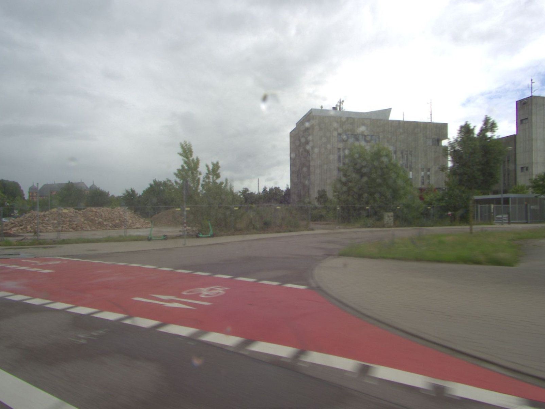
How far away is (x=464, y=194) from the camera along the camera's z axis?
107 ft

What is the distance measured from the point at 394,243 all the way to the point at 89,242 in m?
16.0

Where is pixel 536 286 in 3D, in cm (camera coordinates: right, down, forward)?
(514, 153, 640)

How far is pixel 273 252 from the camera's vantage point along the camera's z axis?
13.0 meters

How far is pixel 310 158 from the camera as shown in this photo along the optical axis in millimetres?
79372

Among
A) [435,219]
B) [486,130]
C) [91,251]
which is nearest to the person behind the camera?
[91,251]

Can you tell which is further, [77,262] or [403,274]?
[77,262]

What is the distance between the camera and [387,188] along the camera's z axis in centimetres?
3354

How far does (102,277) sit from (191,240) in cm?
1171

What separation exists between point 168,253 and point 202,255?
1938 mm

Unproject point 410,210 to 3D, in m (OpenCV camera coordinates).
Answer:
(13.25, 0.53, 31.79)

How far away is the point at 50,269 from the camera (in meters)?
9.20

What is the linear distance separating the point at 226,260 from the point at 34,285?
510cm

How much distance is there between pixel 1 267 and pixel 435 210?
109 feet

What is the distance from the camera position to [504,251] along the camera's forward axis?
35.3ft

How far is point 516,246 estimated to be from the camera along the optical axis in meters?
13.0

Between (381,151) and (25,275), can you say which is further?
(381,151)

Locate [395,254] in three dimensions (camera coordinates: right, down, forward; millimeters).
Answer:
(4216, 1642, 11353)

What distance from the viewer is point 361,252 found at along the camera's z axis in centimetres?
1205

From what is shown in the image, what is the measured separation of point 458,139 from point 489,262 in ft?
41.2

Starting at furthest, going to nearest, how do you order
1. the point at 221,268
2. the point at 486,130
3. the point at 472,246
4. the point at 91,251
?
the point at 486,130
the point at 91,251
the point at 472,246
the point at 221,268

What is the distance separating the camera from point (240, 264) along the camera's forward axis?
9.96 meters

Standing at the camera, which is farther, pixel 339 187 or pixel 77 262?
pixel 339 187
